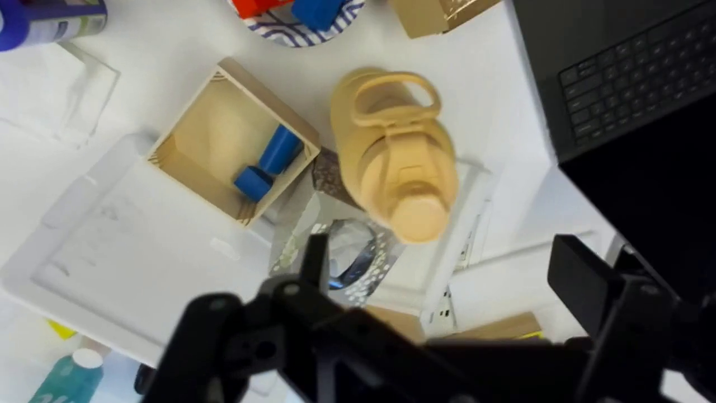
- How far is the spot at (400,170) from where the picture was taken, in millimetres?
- I'd say 285 millimeters.
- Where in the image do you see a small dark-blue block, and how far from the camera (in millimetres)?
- (253,182), 497 millimeters
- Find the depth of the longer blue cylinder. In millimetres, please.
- It's roughly 476 millimeters from the lens.
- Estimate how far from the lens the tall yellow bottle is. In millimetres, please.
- It's about 285 millimeters away.
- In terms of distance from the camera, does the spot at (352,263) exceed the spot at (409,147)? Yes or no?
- Yes
